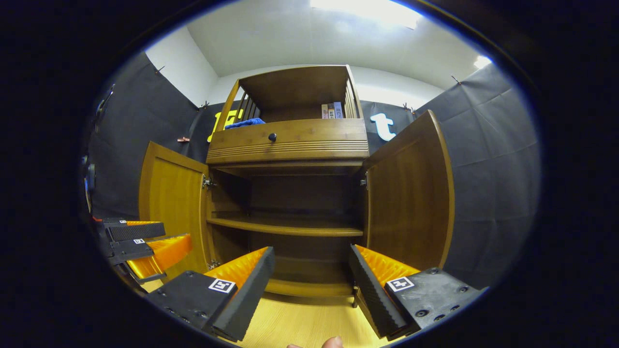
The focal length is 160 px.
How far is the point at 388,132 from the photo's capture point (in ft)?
3.437

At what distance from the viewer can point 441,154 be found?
132 millimetres

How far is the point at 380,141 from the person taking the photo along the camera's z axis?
3.415 feet

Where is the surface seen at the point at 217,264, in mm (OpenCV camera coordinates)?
(-371, 393, 447)

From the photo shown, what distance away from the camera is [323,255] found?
0.717 m

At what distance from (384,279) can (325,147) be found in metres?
0.412

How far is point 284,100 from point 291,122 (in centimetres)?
54.1

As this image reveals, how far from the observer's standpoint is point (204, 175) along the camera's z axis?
457 millimetres

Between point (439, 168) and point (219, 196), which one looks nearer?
point (439, 168)

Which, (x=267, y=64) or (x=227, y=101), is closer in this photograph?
(x=227, y=101)

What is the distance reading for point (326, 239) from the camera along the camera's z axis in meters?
0.743

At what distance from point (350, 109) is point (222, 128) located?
607 mm

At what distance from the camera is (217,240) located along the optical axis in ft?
1.633

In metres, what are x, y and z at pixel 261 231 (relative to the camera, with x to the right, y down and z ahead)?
(-0.146, 0.183, 0.427)

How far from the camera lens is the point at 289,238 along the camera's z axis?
766mm

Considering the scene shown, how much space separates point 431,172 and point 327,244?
0.707m

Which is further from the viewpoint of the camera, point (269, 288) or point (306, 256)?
point (306, 256)

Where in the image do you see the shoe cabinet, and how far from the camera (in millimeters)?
[290, 193], 812 millimeters
